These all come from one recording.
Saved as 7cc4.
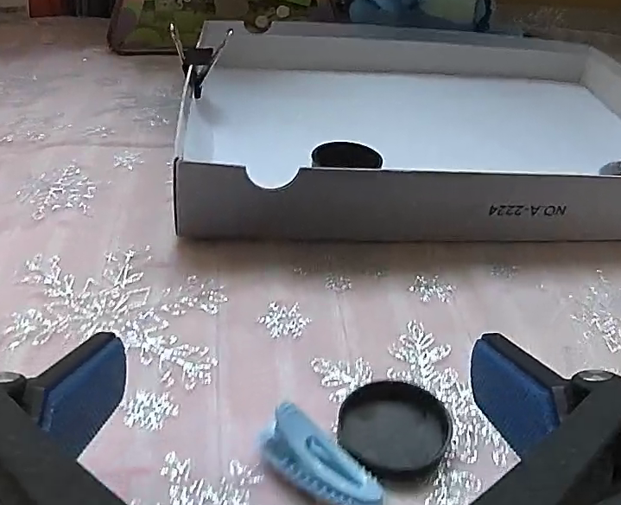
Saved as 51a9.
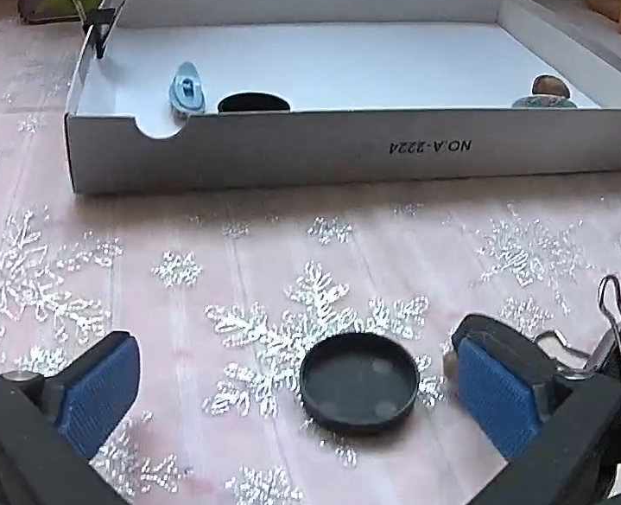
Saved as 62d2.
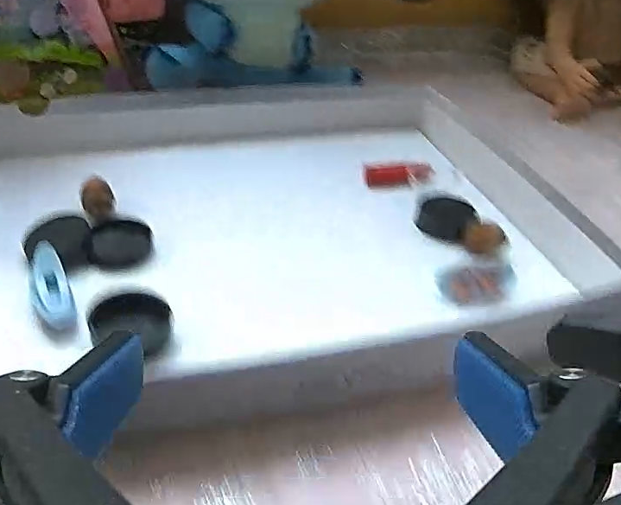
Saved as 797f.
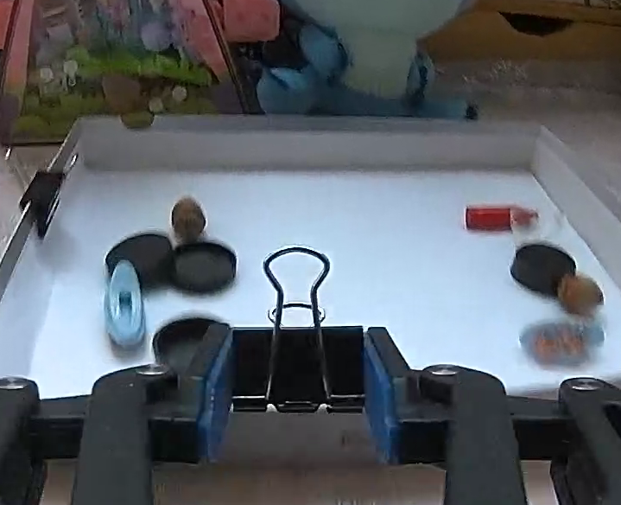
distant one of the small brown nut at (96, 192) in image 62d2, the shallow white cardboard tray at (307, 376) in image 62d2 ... the small brown nut
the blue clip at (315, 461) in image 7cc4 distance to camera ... 16.5 cm
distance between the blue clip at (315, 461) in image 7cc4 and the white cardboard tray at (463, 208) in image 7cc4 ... 13.9 cm
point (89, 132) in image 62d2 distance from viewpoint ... 37.4 cm
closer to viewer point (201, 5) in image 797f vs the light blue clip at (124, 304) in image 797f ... the light blue clip at (124, 304) in image 797f
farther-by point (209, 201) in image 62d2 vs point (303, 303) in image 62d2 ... 5.9 cm
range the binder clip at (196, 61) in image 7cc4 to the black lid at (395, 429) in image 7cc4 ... 24.6 cm
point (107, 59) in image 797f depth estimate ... 41.1 cm
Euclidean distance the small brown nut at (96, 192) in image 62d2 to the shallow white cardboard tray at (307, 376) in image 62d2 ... 15.9 cm
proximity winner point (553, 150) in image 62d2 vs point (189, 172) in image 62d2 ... point (189, 172) in image 62d2
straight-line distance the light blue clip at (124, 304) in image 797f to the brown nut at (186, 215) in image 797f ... 6.9 cm
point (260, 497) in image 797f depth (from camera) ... 20.8 cm
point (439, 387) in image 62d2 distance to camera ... 25.0 cm
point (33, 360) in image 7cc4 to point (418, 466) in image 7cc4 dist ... 12.7 cm
